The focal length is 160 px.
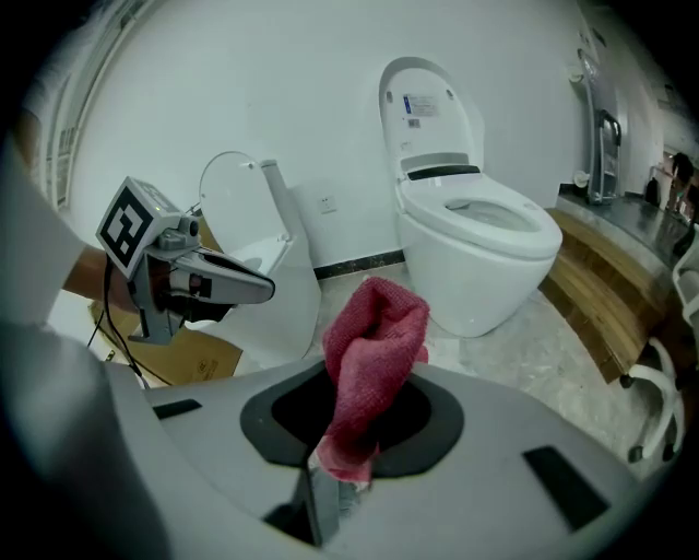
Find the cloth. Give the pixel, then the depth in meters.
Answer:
(377, 329), 0.080 meters

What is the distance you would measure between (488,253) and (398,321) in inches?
13.32

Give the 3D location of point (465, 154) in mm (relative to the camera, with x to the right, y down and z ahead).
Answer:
(486, -516, 523)

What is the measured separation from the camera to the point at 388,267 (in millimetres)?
1029

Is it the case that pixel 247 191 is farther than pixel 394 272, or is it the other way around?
pixel 394 272

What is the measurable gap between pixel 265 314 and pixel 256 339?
0.094m

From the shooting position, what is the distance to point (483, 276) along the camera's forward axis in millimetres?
319

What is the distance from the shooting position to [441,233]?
14.69 inches

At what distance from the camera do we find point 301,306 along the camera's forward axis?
68.5cm

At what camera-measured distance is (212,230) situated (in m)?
0.613

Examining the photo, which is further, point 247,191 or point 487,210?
point 247,191

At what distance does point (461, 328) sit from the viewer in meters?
0.518

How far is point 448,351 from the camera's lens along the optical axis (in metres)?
0.526

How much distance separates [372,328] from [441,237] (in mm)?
380

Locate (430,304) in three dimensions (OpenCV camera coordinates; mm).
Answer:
(308, 111, 599)

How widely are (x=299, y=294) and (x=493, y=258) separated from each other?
0.659 metres

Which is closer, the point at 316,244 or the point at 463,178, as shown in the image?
the point at 463,178

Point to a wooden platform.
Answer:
(595, 275)

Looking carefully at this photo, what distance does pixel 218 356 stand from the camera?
1.921 ft
